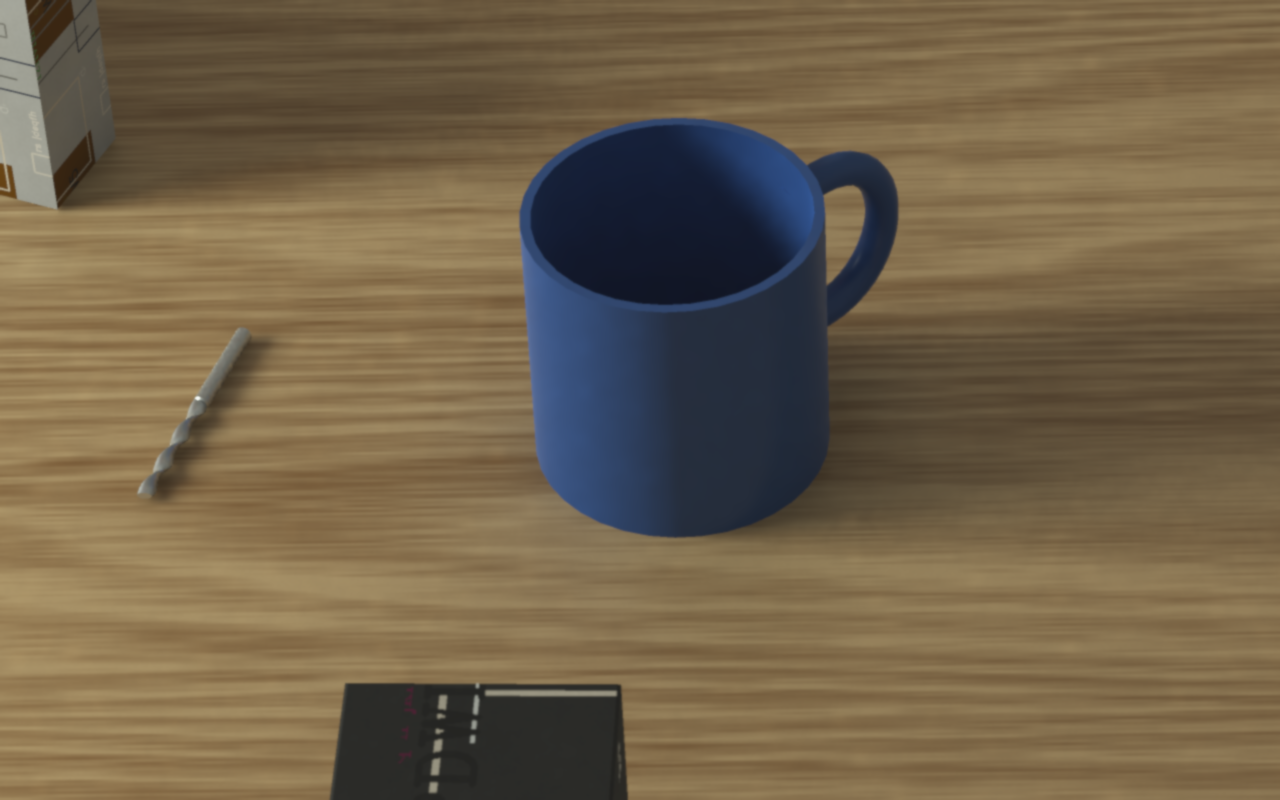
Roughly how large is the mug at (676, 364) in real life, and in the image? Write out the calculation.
Actual span ≈ 11.8 cm
Opposite edges: (639, 533), (729, 123)
Apparent span = √((729 - 639)² + (533 - 123)²) = 420 px
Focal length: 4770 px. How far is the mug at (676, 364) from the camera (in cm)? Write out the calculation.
Depth = focal length × actual span / apparent span = 4770 × 11.8 / 420 = 134.0 cm
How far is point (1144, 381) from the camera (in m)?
1.377
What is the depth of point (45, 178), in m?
1.448
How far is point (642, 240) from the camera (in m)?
1.368
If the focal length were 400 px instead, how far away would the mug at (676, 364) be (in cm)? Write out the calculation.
Depth = focal length × actual span / apparent span = 400 × 11.8 / 420 = 11.2 cm
